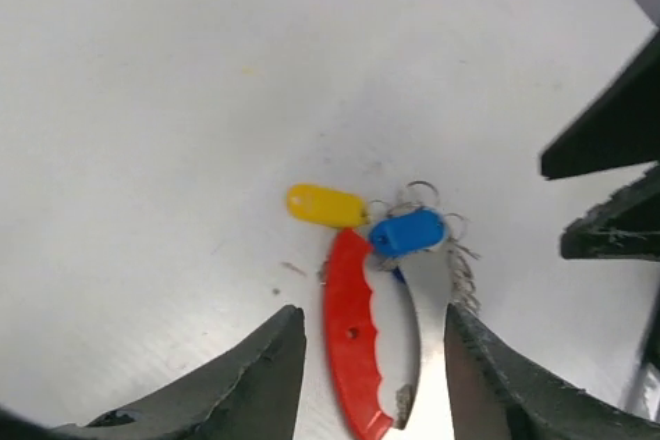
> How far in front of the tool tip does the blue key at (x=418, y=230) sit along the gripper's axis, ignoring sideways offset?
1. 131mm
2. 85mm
1
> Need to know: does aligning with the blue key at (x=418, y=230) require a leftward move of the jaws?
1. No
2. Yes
1
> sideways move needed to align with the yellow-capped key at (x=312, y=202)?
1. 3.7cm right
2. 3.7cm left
2
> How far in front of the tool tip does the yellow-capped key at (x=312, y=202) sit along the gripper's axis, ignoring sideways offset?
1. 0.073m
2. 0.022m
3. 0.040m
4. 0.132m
4
